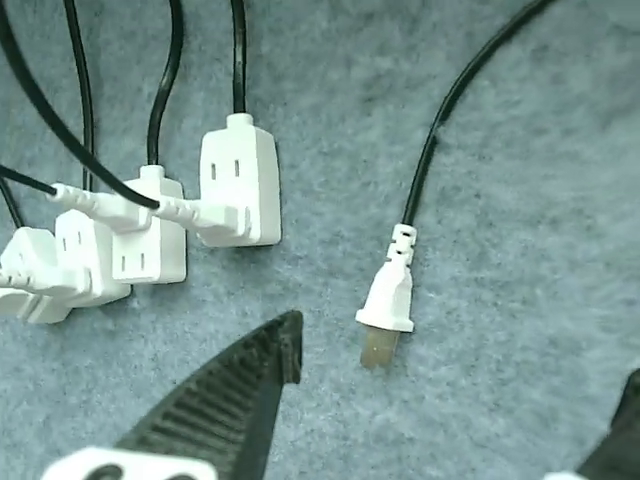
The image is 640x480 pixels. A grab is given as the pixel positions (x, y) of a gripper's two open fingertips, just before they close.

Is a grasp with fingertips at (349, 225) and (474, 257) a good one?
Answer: Yes

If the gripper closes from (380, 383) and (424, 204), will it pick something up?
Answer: Yes

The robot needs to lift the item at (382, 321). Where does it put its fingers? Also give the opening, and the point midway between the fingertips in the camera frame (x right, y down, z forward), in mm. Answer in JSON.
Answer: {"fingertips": [[389, 389], [394, 195]], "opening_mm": 72, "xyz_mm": [23, 19, 169]}

